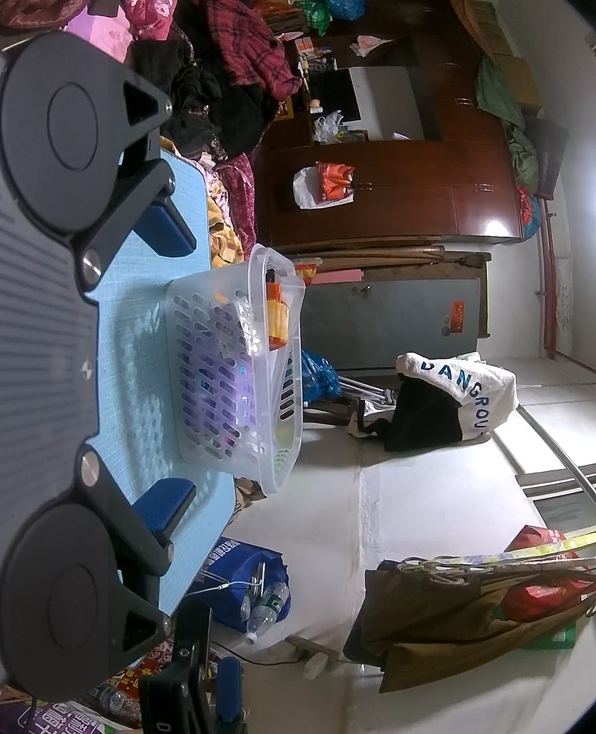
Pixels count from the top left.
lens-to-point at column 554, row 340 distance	246.2 cm.
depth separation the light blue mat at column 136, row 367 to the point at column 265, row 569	46.5 cm.
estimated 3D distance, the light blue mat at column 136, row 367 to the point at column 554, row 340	361.1 cm.
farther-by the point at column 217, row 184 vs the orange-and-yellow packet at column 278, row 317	74.5 cm.
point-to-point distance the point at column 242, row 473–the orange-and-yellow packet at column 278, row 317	19.6 cm.
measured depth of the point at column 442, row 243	253.6 cm.
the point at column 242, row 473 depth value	40.9 cm.
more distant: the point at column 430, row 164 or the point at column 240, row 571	The point at column 430, row 164.
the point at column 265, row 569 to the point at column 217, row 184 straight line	129.3 cm.
